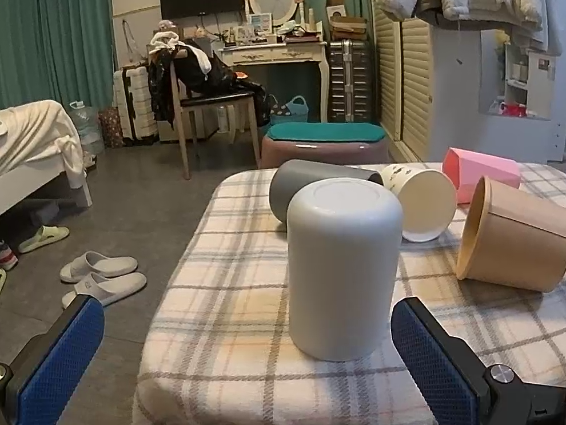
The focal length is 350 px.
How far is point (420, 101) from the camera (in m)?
1.499
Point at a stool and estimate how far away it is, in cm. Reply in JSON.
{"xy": [323, 142], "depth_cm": 82.3}
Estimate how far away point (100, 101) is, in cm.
312.2
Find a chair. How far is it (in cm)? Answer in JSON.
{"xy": [203, 105], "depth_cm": 184.1}
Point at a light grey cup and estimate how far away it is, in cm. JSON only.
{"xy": [343, 268], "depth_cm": 17.8}
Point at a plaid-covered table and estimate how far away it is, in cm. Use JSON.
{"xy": [237, 374], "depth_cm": 20.4}
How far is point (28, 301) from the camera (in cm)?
103.8
